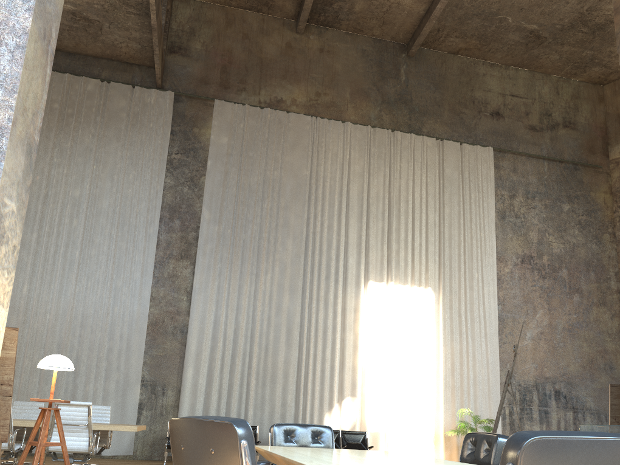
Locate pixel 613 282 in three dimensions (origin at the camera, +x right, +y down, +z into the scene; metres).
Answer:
(8.53, 1.40, 14.98)

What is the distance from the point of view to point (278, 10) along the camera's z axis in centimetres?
1505

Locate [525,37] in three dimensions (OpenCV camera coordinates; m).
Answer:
(5.92, -5.28, 15.53)

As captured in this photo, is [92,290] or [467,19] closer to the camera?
[92,290]

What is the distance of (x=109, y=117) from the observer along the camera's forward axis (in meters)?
13.1

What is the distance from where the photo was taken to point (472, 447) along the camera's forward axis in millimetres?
3916

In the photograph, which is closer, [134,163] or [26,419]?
[26,419]

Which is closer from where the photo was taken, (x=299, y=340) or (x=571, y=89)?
(x=299, y=340)

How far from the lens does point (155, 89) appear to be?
13.6 meters

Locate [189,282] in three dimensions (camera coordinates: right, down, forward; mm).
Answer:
(-2791, 1168, 12314)

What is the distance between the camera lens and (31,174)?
429cm

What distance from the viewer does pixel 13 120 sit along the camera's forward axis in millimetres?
3842

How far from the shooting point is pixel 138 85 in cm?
1356

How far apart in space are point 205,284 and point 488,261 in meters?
7.37

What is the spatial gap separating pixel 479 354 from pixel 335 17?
31.7 ft

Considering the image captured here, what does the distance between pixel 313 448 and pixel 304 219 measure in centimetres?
961

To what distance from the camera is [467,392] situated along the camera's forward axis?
12.7 metres

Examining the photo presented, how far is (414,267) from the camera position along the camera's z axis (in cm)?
1353

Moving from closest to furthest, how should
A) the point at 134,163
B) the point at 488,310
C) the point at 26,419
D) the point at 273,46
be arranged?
the point at 26,419 → the point at 134,163 → the point at 488,310 → the point at 273,46

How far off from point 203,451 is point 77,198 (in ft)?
37.1

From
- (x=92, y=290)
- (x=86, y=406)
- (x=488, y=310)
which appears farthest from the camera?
(x=488, y=310)

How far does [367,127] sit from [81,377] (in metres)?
9.30

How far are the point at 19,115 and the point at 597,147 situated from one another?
16449mm
